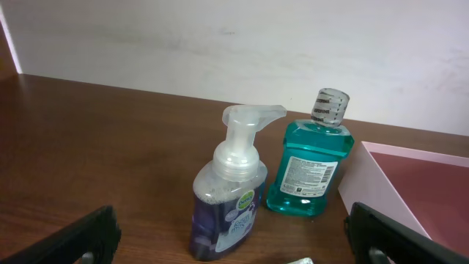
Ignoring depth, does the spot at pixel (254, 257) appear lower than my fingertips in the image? Yes.
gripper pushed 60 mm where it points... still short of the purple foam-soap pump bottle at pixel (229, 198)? Yes.
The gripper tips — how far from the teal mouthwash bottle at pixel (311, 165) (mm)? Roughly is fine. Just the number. 199
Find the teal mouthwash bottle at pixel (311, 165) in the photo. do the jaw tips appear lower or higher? Lower.
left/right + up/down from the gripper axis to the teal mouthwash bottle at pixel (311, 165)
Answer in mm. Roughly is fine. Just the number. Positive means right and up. (89, -81)
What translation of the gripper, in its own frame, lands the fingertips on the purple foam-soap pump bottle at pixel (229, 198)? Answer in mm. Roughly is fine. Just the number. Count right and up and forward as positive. (-4, -69, 89)
